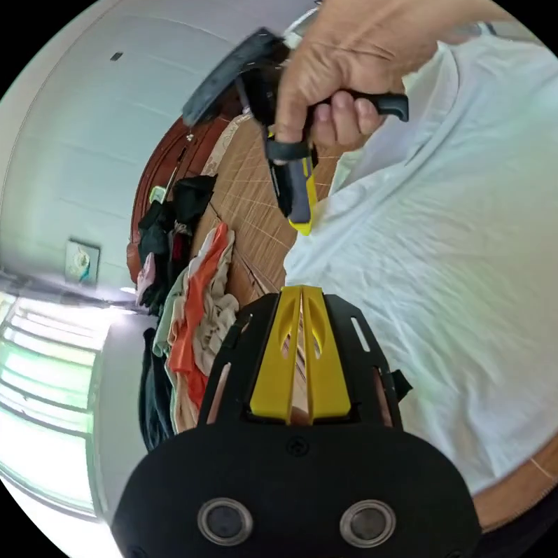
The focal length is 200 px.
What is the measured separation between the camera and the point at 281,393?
63 mm

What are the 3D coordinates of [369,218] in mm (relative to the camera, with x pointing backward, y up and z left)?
(-215, 75, -107)

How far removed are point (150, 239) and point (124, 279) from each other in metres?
1.133

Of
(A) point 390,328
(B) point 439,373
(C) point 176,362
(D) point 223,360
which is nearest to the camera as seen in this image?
(D) point 223,360

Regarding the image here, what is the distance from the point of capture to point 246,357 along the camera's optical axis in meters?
0.077

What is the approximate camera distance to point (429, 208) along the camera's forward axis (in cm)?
15.5

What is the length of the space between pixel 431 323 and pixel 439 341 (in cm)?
1.7

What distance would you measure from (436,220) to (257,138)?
91.3 centimetres

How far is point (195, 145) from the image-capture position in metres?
1.474

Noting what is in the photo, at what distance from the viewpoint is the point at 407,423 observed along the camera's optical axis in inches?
4.19

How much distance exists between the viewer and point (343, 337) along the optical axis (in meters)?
0.083

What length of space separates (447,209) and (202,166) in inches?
74.75

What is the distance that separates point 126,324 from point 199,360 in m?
2.102

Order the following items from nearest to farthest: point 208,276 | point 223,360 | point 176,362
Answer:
1. point 223,360
2. point 176,362
3. point 208,276

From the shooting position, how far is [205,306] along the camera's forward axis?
0.492 m

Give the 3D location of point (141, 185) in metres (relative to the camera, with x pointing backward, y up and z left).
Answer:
(-1.560, 0.923, 1.357)

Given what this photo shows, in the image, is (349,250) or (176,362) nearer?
(349,250)

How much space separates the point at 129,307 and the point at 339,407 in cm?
256.4

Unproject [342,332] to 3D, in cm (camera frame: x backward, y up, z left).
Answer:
(-8.6, -2.5, -2.9)

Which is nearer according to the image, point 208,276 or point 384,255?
point 384,255

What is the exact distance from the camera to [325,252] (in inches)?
10.35

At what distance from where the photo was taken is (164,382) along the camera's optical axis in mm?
408

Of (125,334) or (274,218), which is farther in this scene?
(125,334)
